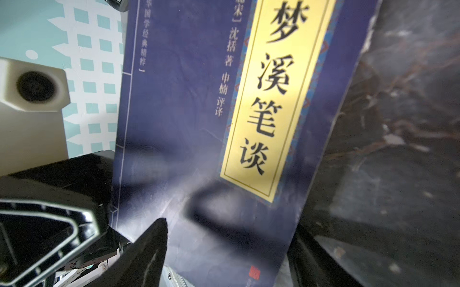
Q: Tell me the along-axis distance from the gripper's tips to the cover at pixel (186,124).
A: Estimated 0.9 inches.
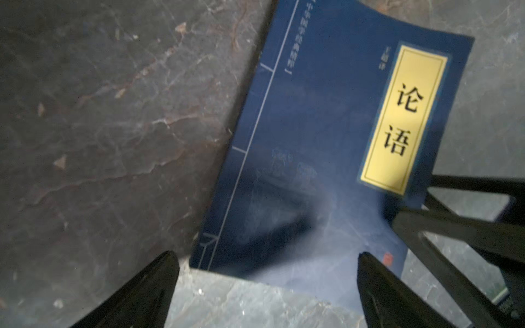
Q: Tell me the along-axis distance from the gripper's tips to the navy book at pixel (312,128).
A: Estimated 1.9 inches.
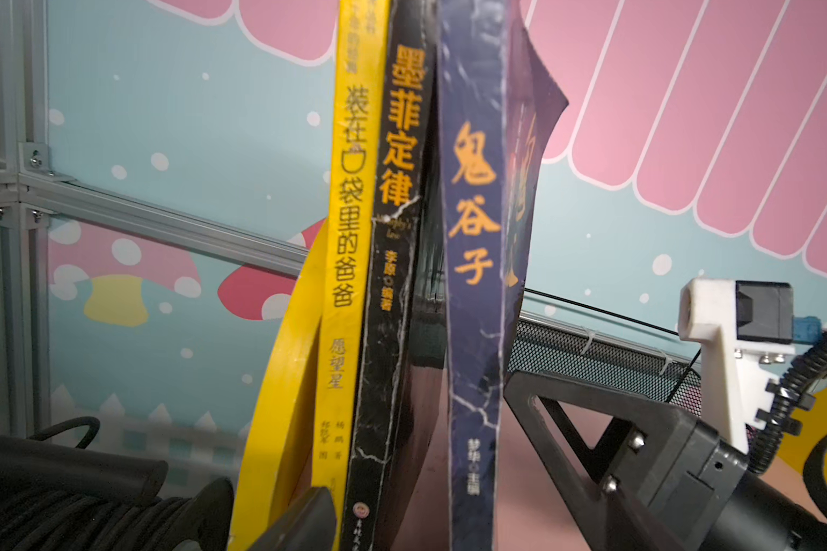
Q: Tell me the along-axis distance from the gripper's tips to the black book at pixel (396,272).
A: Estimated 1.7 inches.
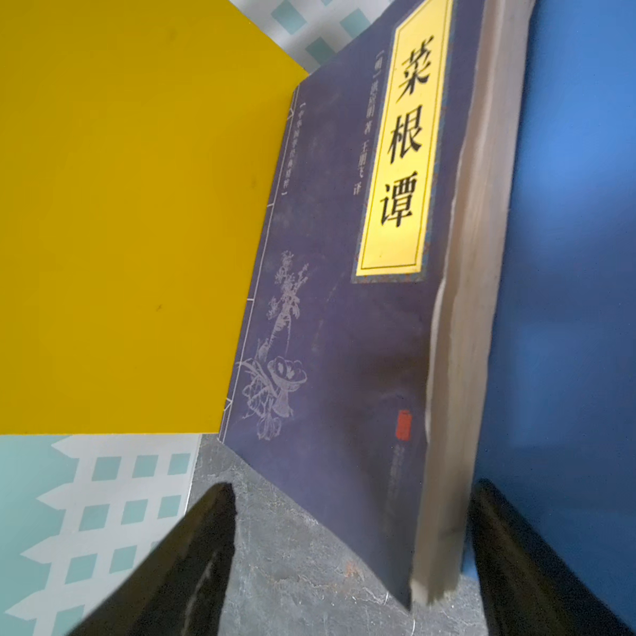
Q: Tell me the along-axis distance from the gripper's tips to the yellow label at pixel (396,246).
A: Estimated 2.1 inches.
